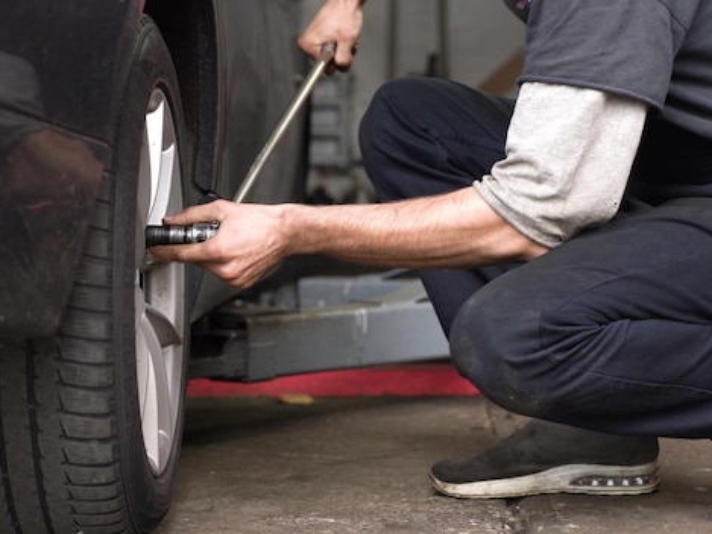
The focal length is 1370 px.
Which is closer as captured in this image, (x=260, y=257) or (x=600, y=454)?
(x=260, y=257)

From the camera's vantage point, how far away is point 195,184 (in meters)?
2.17

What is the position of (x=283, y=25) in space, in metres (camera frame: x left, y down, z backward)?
(0.16, -0.52, -2.93)

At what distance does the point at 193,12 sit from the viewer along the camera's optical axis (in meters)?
2.08

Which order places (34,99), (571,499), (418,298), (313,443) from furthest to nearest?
1. (418,298)
2. (313,443)
3. (571,499)
4. (34,99)

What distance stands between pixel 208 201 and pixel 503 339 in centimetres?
51

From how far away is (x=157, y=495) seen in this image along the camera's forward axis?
6.30 feet

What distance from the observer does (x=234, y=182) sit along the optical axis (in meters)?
2.35

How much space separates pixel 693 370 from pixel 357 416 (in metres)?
1.47

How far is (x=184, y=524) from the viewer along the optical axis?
7.05ft

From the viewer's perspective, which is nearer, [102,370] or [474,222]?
[102,370]

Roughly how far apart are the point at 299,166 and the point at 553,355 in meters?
1.38

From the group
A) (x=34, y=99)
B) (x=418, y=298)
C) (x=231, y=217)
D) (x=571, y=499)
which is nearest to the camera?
(x=34, y=99)

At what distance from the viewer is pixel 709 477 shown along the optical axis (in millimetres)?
2572

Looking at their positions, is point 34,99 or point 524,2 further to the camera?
point 524,2

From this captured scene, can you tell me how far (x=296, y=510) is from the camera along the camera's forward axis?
224 cm

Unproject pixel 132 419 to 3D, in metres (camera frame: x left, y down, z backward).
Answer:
(0.28, 0.19, -1.73)

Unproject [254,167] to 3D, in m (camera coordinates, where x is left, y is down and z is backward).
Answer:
(0.17, -0.17, -2.31)

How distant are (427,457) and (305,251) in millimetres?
878

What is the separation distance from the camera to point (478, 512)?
2282 mm

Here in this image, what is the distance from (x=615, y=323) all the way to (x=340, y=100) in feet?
15.2

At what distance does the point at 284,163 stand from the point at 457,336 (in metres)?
0.96

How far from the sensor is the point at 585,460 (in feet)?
7.94
